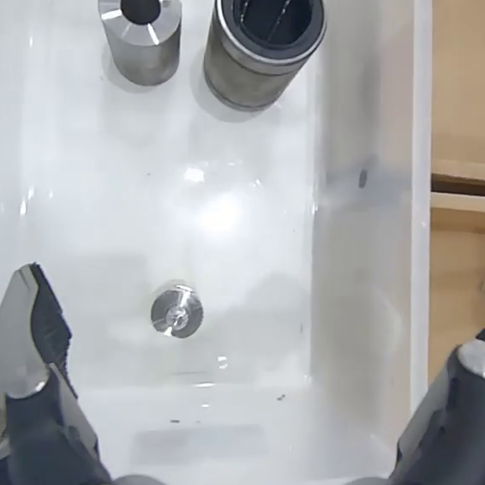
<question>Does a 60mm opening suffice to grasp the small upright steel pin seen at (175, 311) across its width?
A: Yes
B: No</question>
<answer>A</answer>
